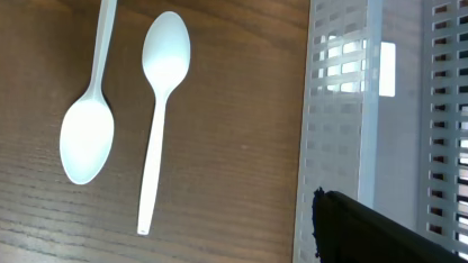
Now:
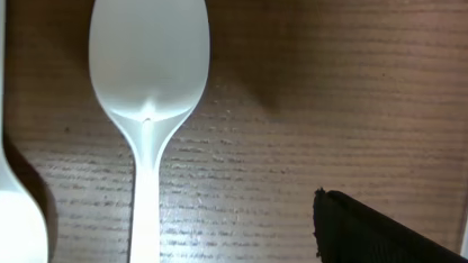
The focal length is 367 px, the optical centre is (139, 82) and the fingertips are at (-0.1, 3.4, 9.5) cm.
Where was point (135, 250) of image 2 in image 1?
[150, 144]
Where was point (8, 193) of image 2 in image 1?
[100, 104]
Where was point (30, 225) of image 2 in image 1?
[107, 122]
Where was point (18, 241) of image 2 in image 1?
[100, 129]
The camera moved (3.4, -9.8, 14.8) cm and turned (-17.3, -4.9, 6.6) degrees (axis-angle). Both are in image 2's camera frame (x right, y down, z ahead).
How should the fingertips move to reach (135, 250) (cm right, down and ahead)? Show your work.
In image 1: (150, 144)
Lens distortion: small
With the camera's turn undone = (150, 144) rotated by (17.3, 4.9, -6.6) degrees = (182, 29)
Parallax in y = 29 − 250 = -221 px
Pixels from centre = 29 − 82 = -53 px
Depth = (focal length × move down − pixels from centre × move ahead) ÷ parallax = (367 × (-9.8) − (-53) × 14.8) ÷ (-221) = (-3596.6 − (-784.4)) ÷ (-221) = -2812.2 ÷ (-221) = 12.7 cm
Right of the camera = (x − centre x) × depth ÷ focal length = (135 − 139) × 12.7 ÷ 367 = -0.1 cm
Down from the camera = (y − centre y) × depth ÷ focal length = (250 − 82) × 12.7 ÷ 367 = 5.8 cm
From the fingertips = (right, down, depth) − fingertips = (-0.1, 5.8, 12.7) − (-0.1, 3.4, 9.5) = (0.0, 2.4, 3.2) cm
Is that point where the fingertips would close? no
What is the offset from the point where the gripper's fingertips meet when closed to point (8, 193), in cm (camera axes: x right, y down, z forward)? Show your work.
In image 1: (100, 104)
Lens distortion: small
With the camera's turn undone = (100, 104) rotated by (17.3, 4.9, -6.6) degrees = (127, -6)
Parallax in y = -6 − 193 = -199 px
Pixels from centre = -6 − 82 = -88 px
Depth = (focal length × move down − pixels from centre × move ahead) ÷ parallax = (367 × (-9.8) − (-88) × 14.8) ÷ (-199) = (-3596.6 − (-1302.4)) ÷ (-199) = -2294.2 ÷ (-199) = 11.5 cm
Right of the camera = (x − centre x) × depth ÷ focal length = (8 − 139) × 11.5 ÷ 367 = -4.1 cm
Down from the camera = (y − centre y) × depth ÷ focal length = (193 − 82) × 11.5 ÷ 367 = 3.5 cm
From the fingertips = (right, down, depth) − fingertips = (-4.1, 3.5, 11.5) − (-0.1, 3.4, 9.5) = (-4.0, 0.1, 2.0) cm
Is that point where the fingertips would close? no
